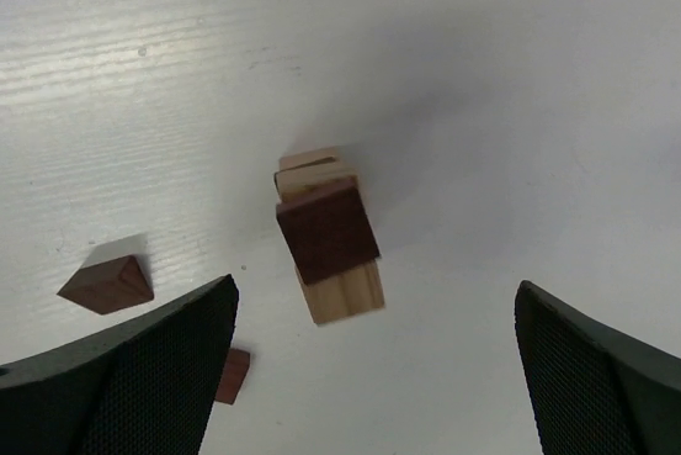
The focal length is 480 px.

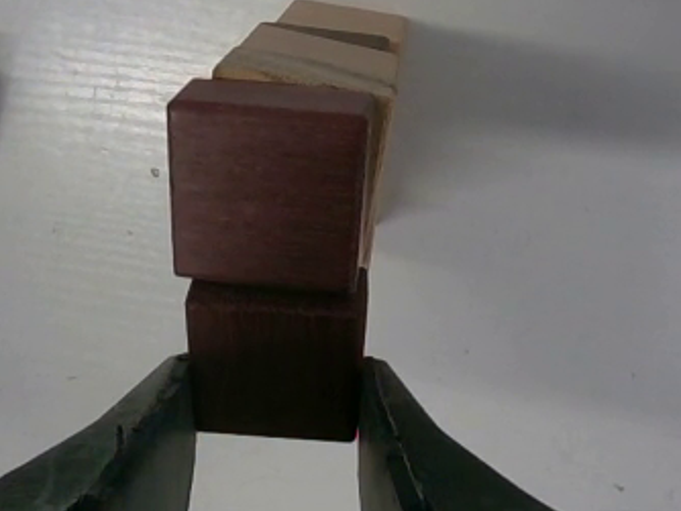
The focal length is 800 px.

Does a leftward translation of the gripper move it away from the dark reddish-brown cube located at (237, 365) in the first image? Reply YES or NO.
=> NO
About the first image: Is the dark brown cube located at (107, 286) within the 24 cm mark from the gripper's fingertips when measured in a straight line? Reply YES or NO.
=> YES
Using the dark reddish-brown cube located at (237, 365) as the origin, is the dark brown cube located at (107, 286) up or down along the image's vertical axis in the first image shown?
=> up
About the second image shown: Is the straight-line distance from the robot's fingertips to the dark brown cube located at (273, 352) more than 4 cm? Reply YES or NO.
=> NO
